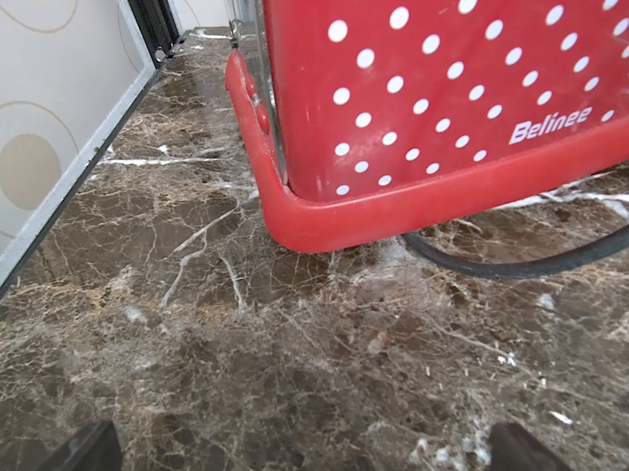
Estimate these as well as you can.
### To get the tool pointing straight at the red dotted toaster at column 483, row 36, which way do I go and by how much? No need to be exact.
Slide 7 cm right and 8 cm up.

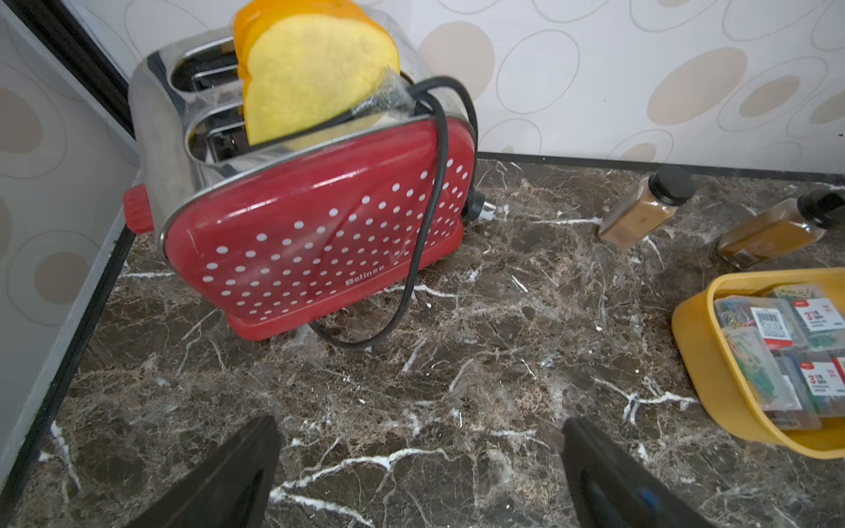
### To get the tool pointing straight at the red dotted toaster at column 286, row 224, which way do I go and by how much? No need to be exact.
Slide 9 cm left and 2 cm up.

